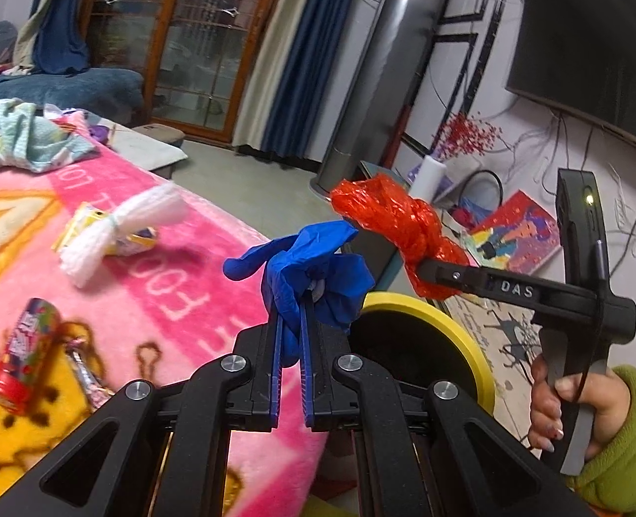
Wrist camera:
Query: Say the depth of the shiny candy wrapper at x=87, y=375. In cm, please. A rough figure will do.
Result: 16 cm.
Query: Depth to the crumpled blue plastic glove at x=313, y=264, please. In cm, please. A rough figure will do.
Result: 11 cm.
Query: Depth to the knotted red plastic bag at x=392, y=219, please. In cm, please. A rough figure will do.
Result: 22 cm.
